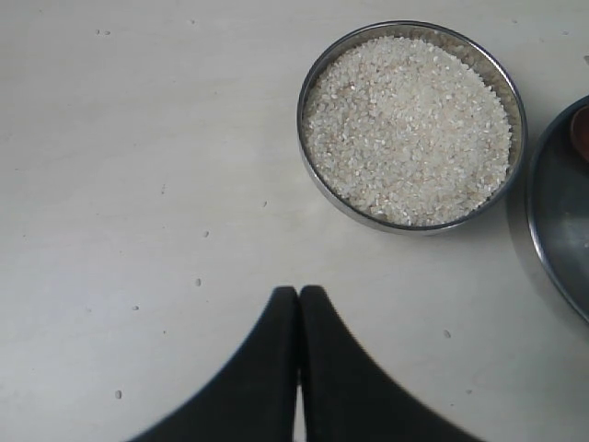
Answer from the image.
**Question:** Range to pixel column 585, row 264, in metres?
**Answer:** 0.310 metres

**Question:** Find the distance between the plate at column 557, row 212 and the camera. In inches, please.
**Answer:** 12.5 inches

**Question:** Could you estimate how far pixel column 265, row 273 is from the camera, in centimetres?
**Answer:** 31.1 centimetres

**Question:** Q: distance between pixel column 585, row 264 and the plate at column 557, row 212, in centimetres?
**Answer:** 3.9 centimetres

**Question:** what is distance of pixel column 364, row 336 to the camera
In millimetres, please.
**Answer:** 300 millimetres

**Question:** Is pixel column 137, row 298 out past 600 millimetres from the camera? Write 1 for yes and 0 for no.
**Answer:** 0

